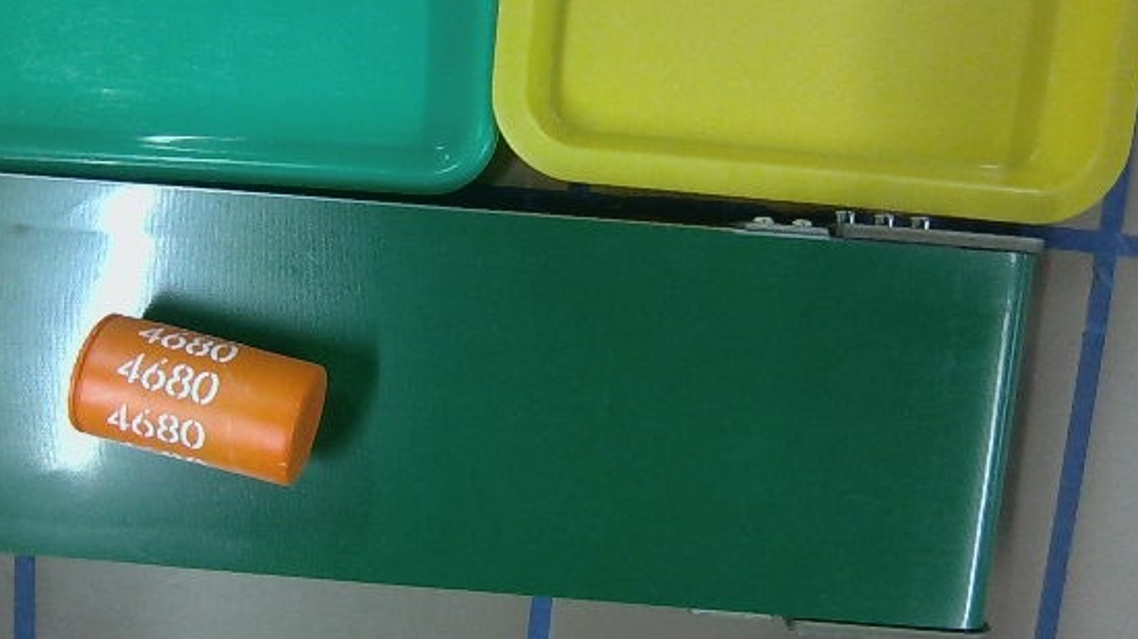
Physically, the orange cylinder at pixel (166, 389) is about 0.089 metres in length.
